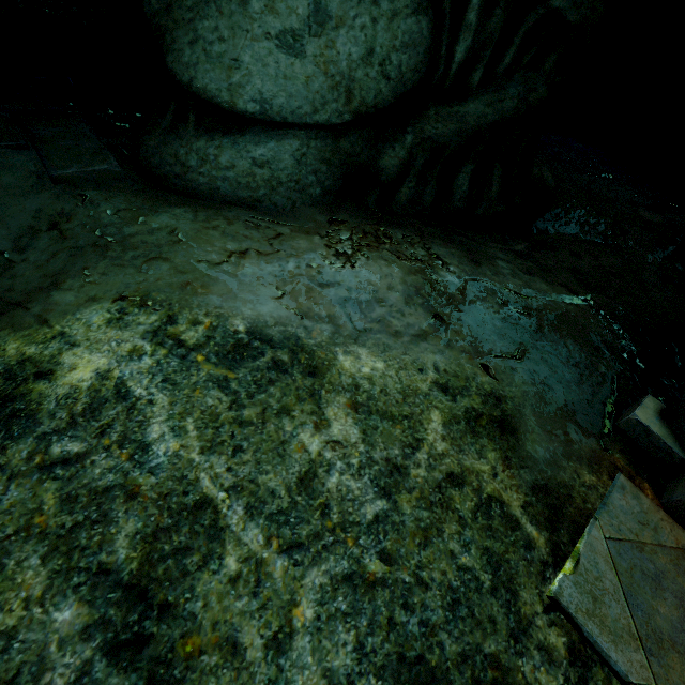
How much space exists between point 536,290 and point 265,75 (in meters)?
3.25

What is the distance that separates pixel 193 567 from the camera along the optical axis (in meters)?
1.56

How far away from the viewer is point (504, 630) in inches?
66.3

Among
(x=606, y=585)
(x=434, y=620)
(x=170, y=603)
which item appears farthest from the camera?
(x=606, y=585)

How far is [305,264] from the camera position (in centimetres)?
288

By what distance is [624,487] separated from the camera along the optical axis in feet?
7.57

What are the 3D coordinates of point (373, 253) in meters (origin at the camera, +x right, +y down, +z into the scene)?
(0.28, -0.83, 3.16)

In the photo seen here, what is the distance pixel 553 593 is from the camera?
5.95 feet

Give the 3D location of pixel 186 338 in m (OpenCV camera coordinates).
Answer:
(-1.03, -0.02, 2.26)

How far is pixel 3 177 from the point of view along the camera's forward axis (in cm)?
295

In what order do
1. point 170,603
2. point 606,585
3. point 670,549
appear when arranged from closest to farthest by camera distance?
point 170,603 → point 606,585 → point 670,549

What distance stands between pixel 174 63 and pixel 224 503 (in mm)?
3442

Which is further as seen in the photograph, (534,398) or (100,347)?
(534,398)

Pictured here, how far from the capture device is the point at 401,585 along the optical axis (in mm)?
1698

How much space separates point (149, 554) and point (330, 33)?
12.3 ft

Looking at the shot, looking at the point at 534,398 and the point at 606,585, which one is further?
the point at 534,398

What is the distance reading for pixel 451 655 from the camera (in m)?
1.58

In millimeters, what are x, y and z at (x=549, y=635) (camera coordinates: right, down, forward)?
(1037, 1466, 1715)

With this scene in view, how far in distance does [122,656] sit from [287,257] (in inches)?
99.7

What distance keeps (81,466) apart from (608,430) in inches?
135

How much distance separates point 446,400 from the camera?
7.97 ft

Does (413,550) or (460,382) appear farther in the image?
(460,382)

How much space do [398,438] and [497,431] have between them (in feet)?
2.43
